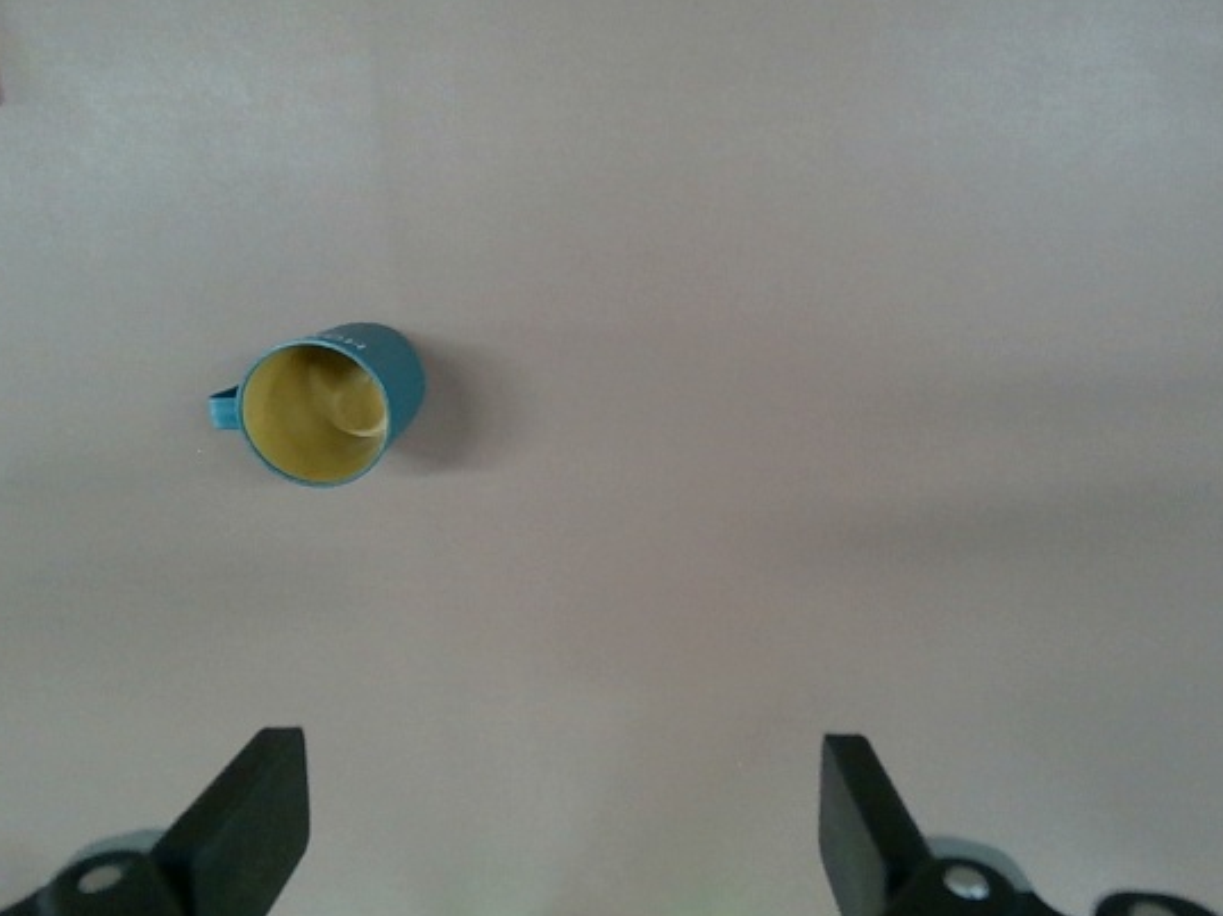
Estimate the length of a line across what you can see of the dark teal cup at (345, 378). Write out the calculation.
Actual size ~ 11.2 cm
Edges: (263, 461), (394, 330)
Size in pixels = sqrt((394 - 263)**2 + (461 - 330)**2) = 185 px
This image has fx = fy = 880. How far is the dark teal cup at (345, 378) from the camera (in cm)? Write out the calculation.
Distance = focal length * actual size / size in pixels = 880 * 11.2 / 185 = 53.3 cm
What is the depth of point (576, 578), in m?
0.595
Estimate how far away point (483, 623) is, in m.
0.604
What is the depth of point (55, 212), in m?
0.535
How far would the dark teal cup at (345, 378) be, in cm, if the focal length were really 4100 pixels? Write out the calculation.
Distance = focal length * actual size / size in pixels = 4100 * 11.2 / 185 = 248.2 cm
